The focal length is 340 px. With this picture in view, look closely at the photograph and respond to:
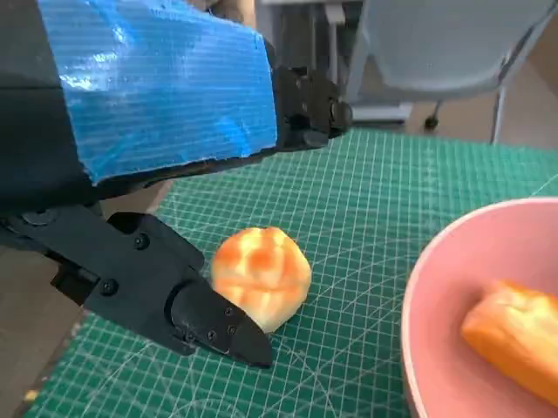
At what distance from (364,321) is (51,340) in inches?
9.42

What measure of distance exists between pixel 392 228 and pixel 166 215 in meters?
0.217

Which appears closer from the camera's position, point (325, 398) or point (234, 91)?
point (234, 91)

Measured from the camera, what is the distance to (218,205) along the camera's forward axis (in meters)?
0.342

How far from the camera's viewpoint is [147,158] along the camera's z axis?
63 mm

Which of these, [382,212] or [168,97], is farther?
[382,212]

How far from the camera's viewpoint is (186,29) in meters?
0.066

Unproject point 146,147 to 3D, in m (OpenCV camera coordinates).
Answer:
(-0.024, -0.012, 0.063)

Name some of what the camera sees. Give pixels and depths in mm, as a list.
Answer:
- round bun [261, 267]: 227 mm

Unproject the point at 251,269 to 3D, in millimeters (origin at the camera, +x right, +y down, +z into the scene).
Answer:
(-18, 39, 229)

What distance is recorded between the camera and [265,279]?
225 mm

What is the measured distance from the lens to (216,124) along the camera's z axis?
0.240ft

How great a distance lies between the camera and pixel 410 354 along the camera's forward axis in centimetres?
13.8

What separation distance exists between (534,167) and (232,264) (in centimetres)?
33.3

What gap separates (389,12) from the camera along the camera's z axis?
0.800 metres

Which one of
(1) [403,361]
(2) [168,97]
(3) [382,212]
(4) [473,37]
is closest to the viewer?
(2) [168,97]

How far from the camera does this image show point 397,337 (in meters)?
0.249

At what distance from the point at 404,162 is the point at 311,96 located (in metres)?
0.286
